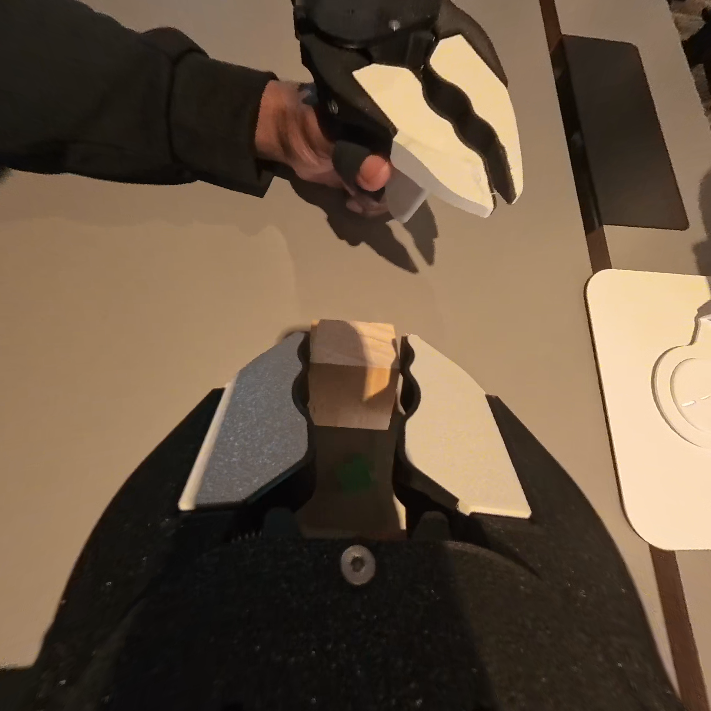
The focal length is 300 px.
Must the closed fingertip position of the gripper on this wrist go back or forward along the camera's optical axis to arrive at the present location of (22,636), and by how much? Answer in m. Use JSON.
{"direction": "forward", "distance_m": 0.032}

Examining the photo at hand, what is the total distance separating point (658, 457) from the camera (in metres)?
0.234

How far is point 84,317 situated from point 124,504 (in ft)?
0.760

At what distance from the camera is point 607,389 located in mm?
244

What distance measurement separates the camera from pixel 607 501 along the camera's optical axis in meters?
0.226

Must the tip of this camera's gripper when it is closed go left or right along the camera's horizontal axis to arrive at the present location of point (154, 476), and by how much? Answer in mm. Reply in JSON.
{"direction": "left", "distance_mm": 44}

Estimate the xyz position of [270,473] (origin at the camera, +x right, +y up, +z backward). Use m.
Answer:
(-0.019, -0.026, -0.067)

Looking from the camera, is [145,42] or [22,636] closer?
[22,636]

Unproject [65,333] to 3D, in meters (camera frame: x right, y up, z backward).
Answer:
(-0.212, 0.016, -0.218)

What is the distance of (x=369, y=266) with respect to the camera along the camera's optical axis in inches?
10.05

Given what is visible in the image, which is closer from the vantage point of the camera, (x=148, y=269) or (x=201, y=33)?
(x=148, y=269)

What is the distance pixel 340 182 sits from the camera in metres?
0.247

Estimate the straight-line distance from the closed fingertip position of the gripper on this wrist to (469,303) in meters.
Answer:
0.153

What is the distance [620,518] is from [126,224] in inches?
17.67

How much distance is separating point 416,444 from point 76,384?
25.3 centimetres

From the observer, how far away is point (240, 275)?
24.2 cm

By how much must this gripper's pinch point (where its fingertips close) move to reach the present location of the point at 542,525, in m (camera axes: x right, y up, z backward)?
(0.037, -0.044, 0.085)

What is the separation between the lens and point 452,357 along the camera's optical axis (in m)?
0.242

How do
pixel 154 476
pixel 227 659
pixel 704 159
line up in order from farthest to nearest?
pixel 704 159, pixel 154 476, pixel 227 659

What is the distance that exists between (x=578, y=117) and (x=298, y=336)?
1.358 ft

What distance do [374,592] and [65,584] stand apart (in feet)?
0.819

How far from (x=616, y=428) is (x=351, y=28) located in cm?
31.5

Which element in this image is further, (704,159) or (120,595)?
(704,159)

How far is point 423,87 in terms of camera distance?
14.3 centimetres

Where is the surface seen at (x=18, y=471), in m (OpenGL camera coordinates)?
(-0.220, -0.075, -0.195)

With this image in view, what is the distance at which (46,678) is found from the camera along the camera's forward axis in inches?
1.59

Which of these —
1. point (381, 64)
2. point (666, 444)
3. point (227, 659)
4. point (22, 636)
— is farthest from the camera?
point (666, 444)
